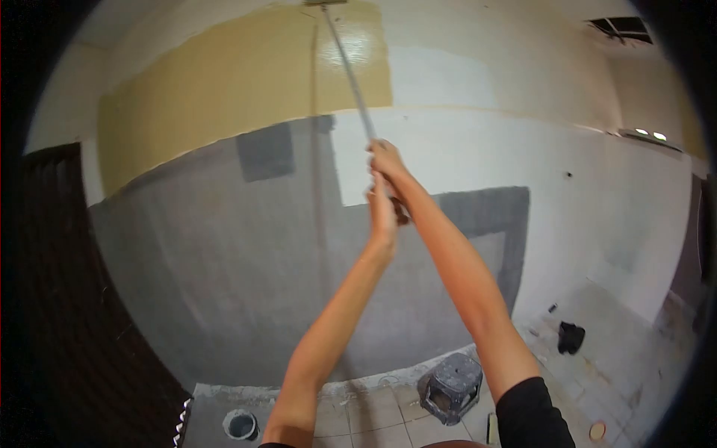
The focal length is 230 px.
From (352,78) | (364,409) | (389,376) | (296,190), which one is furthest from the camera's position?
(389,376)

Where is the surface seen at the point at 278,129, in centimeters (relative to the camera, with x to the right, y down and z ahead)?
(-41.5, -49.1, 96.9)

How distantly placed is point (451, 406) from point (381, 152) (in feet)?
4.90

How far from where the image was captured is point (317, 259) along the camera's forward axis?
1.25 meters

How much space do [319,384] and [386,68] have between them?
1257 millimetres

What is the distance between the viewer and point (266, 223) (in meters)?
1.12

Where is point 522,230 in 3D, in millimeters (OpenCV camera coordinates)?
(1175, -10, 1419)

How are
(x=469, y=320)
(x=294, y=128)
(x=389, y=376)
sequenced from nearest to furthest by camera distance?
(x=469, y=320), (x=294, y=128), (x=389, y=376)

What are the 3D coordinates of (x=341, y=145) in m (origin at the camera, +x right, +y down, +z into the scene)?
(-0.116, -0.422, 1.076)

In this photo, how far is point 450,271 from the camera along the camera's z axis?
0.33m

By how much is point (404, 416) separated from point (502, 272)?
1314mm

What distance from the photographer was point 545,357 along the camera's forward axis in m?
1.33

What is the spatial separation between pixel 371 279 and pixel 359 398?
161.4cm

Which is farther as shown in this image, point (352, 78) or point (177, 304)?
point (177, 304)

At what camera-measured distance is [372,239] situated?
1.202 feet

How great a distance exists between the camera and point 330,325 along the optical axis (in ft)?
1.08

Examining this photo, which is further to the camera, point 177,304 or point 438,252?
point 177,304

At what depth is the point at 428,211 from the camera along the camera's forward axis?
35.5 centimetres

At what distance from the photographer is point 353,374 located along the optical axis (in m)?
1.61

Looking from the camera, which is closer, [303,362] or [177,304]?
[303,362]

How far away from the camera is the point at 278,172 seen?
3.408 feet

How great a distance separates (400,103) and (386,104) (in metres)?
0.07

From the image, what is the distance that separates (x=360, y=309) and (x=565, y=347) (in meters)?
2.37
